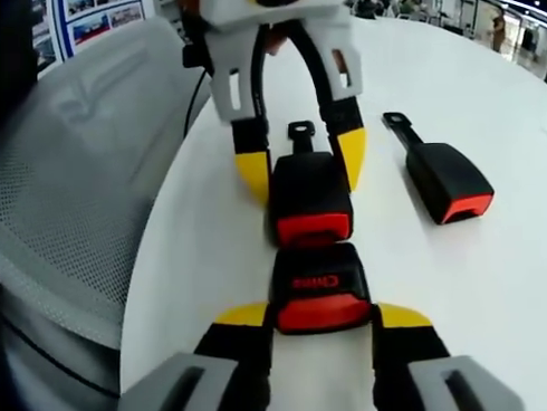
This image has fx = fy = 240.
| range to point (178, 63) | 0.314 metres. |
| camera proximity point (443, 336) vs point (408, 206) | Point (443, 336). |
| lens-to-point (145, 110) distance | 0.255 metres. |
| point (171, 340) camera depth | 0.127 metres. |
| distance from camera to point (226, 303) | 0.139 metres. |
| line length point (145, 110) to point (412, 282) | 0.332 metres. |
